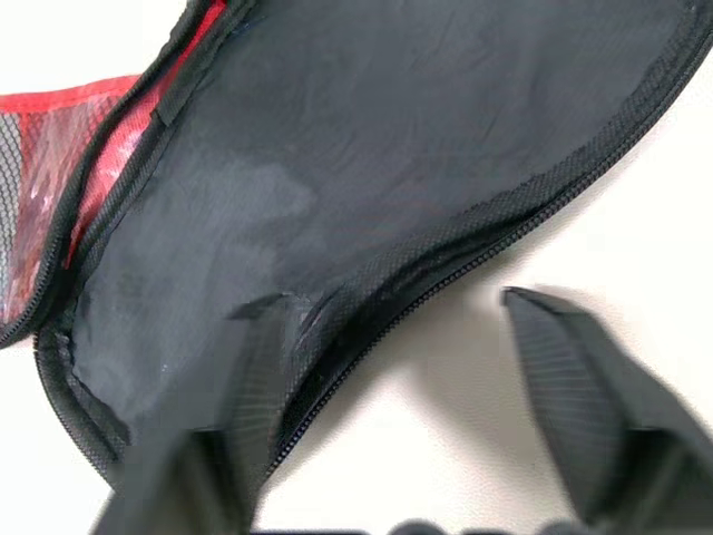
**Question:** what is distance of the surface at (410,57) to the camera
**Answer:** About 14.8cm

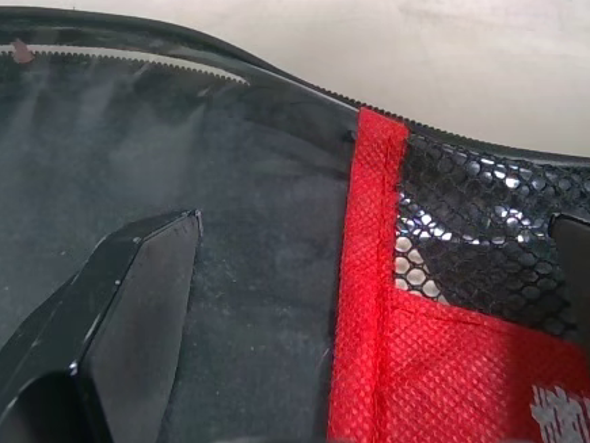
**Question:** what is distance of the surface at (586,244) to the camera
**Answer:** About 8.7cm

